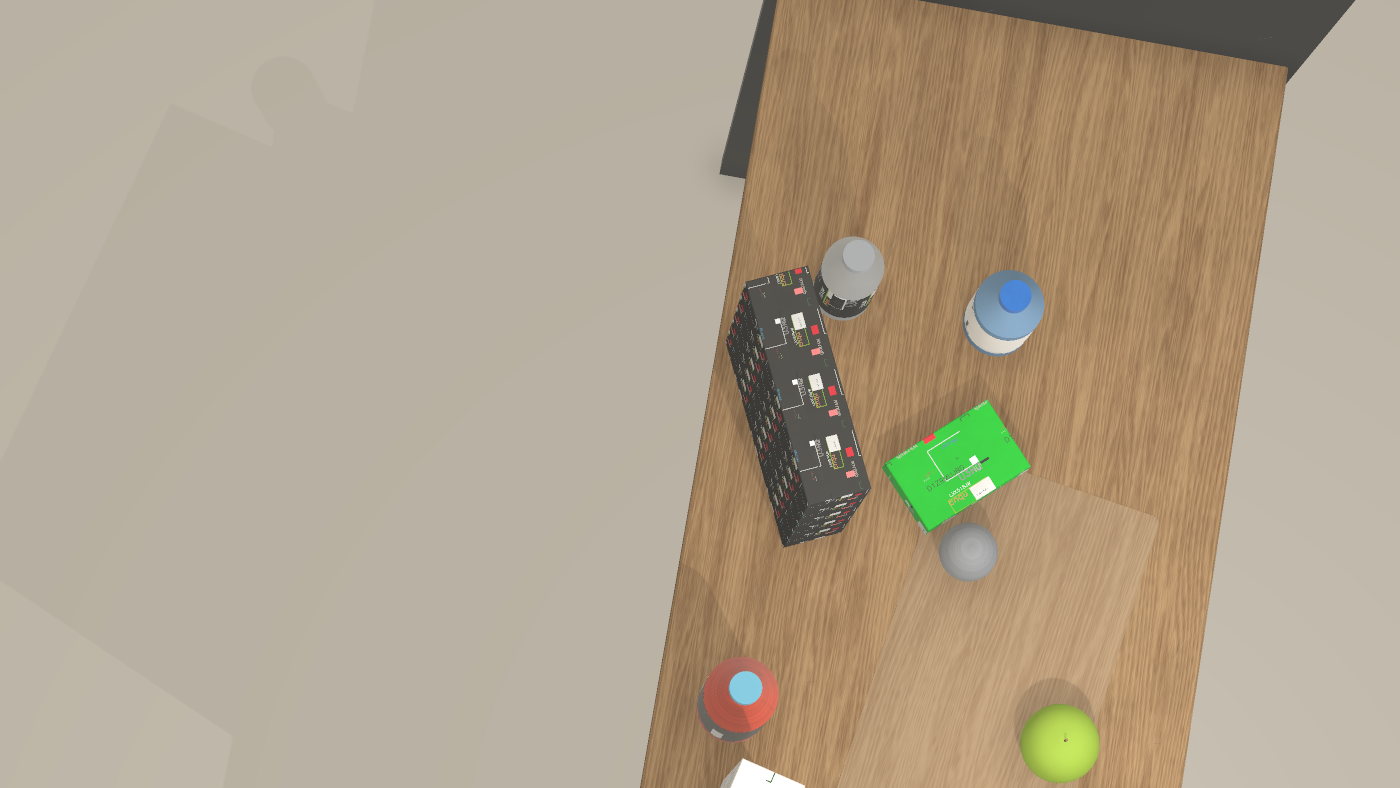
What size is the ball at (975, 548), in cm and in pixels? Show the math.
True size ≈ 5.6 cm
Endpoints: (942, 565), (994, 539)
Size in pixels = sqrt((994 - 942)^2 + (565 - 539)^2) = 58 px
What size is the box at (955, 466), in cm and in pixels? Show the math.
True size ≈ 12.2 cm
Endpoints: (903, 500), (1009, 433)
Size in pixels = sqrt((1009 - 903)^2 + (500 - 433)^2) = 125 px
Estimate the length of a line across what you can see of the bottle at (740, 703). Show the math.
True size ≈ 6.8 cm
Endpoints: (710, 673), (762, 725)
Size in pixels = sqrt((762 - 710)^2 + (725 - 673)^2) = 74 px
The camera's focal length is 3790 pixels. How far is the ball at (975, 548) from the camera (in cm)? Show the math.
Distance from the camera = focal length * true size / size in pixels = 3790 * 5.6 / 58 = 365.9 cm
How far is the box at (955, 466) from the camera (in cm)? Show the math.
Distance from the camera = focal length * true size / size in pixels = 3790 * 12.2 / 125 = 369.9 cm
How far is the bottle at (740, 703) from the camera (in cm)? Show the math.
Distance from the camera = focal length * true size / size in pixels = 3790 * 6.8 / 74 = 348.3 cm
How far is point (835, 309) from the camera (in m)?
3.67
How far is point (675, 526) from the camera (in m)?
4.56
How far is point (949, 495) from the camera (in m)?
3.66
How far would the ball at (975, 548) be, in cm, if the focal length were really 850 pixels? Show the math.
Distance from the camera = focal length * true size / size in pixels = 850 * 5.6 / 58 = 82.1 cm
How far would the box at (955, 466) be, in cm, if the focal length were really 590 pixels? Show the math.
Distance from the camera = focal length * true size / size in pixels = 590 * 12.2 / 125 = 57.6 cm
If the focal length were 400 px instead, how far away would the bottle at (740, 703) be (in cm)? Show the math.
Distance from the camera = focal length * true size / size in pixels = 400 * 6.8 / 74 = 36.8 cm
